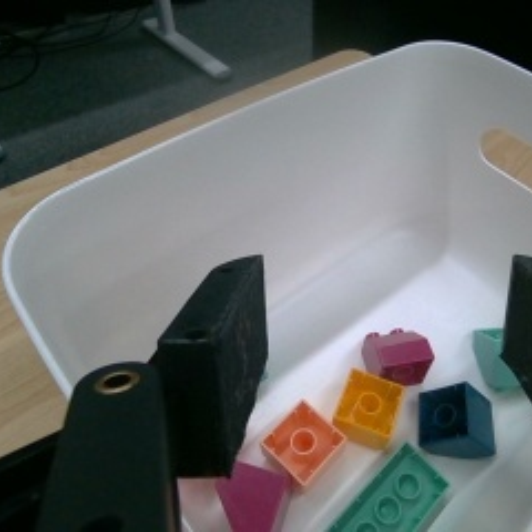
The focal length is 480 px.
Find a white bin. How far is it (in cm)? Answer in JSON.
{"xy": [340, 182], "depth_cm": 29.8}
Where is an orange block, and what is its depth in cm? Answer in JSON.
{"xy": [304, 442], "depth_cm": 24.7}
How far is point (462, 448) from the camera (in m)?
0.255
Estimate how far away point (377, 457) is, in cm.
26.4
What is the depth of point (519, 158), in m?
0.459
